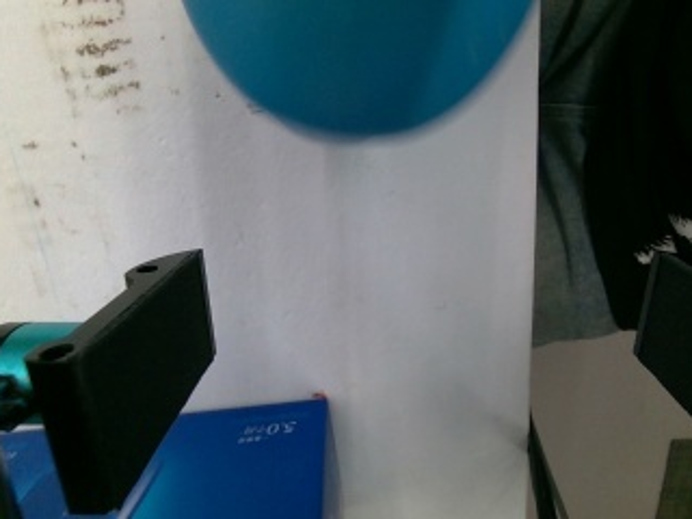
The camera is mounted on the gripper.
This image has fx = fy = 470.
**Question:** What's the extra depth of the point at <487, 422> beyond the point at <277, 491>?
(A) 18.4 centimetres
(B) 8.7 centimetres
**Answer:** (B)

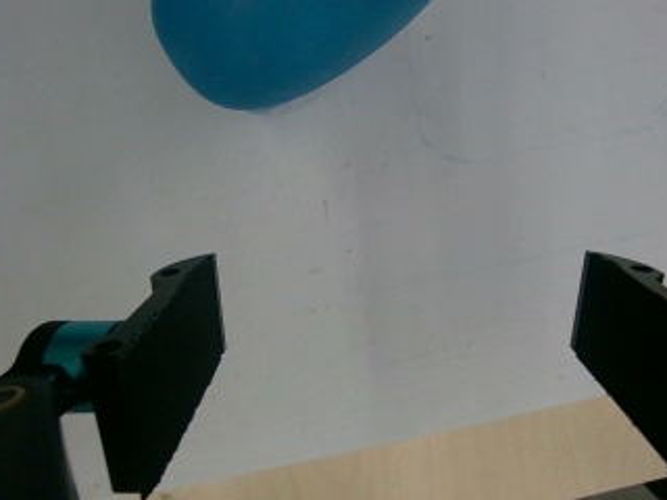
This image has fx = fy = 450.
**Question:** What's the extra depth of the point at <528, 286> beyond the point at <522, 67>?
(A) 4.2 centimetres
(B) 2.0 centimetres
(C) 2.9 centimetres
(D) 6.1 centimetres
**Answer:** (A)

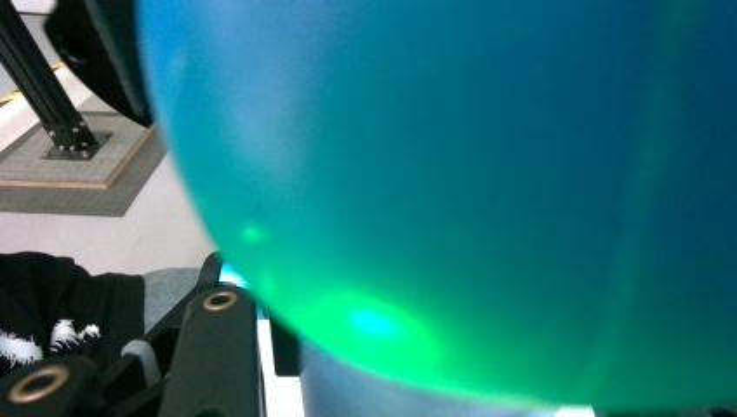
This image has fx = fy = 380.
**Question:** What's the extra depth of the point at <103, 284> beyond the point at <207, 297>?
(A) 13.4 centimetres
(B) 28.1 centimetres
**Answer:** (B)

